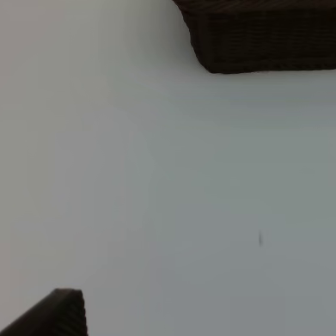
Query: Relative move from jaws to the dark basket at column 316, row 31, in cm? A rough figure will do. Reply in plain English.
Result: 8 cm right, 1 cm up and 41 cm forward in the gripper frame.
